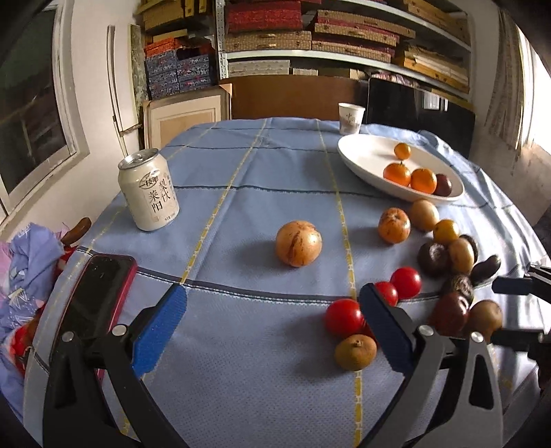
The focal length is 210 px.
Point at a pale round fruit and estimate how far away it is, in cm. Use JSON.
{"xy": [299, 244], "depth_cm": 18.3}
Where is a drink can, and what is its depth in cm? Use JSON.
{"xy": [149, 194], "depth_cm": 20.8}
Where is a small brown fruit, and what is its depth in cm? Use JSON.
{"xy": [355, 351], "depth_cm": 11.4}
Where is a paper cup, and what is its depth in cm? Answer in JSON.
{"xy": [350, 118], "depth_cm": 47.4}
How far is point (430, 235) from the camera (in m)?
0.223
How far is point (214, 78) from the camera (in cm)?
115.0
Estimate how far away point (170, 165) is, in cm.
37.0
